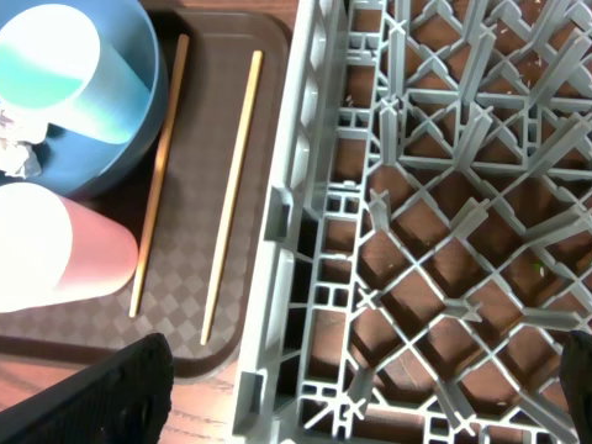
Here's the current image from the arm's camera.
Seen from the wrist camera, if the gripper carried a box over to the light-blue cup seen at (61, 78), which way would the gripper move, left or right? left
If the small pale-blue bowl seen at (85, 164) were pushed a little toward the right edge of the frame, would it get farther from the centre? no
